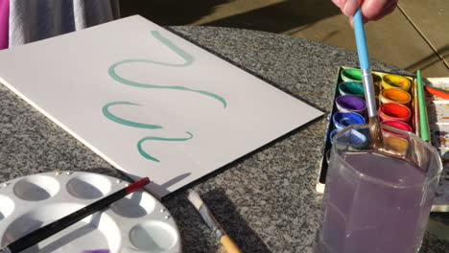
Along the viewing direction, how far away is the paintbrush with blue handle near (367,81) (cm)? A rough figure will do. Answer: 74
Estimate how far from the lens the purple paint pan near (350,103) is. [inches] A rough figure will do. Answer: 33
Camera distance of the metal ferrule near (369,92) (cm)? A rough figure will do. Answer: 74
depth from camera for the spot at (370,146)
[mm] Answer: 691
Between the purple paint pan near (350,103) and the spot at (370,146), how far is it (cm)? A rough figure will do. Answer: 15
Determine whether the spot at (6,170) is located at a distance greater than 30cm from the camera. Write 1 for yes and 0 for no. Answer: 1
